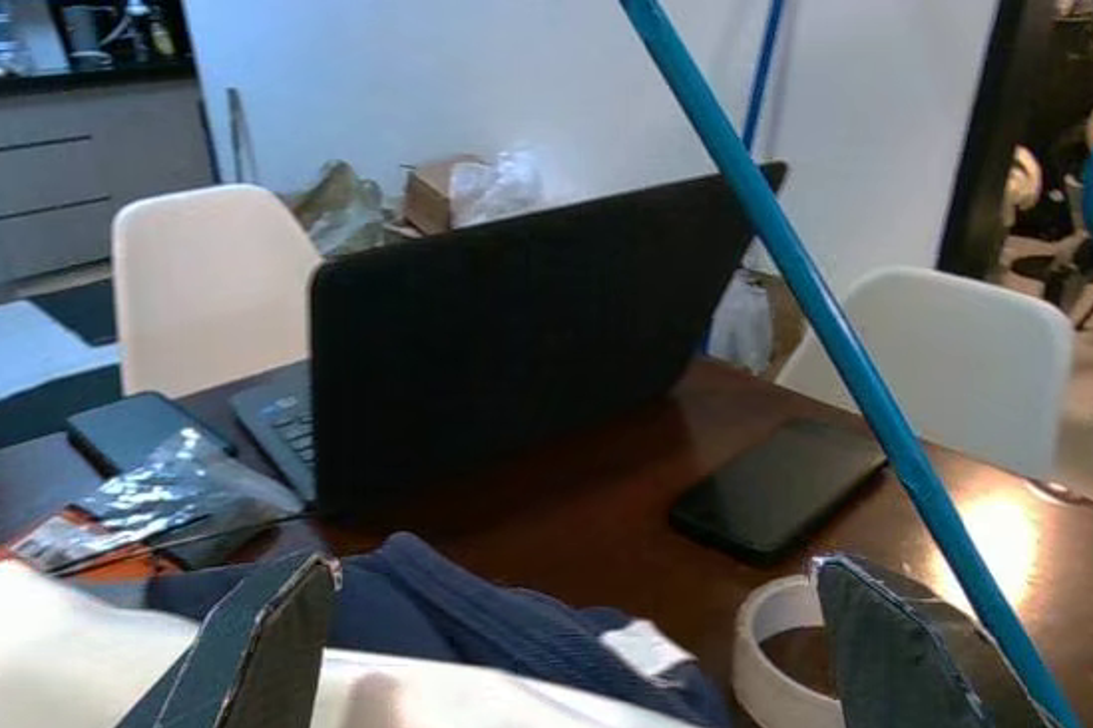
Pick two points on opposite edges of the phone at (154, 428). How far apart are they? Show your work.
Actual span ≈ 8.6 cm
Edge pixels: (73, 442), (200, 421)
Span in pixels = √((200 - 73)² + (442 - 421)²) = 129 px
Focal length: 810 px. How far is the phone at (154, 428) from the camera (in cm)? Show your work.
Distance = focal length · actual span / span in pixels = 810 · 8.6 / 129 = 54.0 cm
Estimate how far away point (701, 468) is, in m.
0.51
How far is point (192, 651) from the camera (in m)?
0.08
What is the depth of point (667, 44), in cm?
15.4
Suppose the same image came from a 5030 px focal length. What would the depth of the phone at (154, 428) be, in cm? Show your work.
Distance = focal length · actual span / span in pixels = 5030 · 8.6 / 129 = 335.3 cm
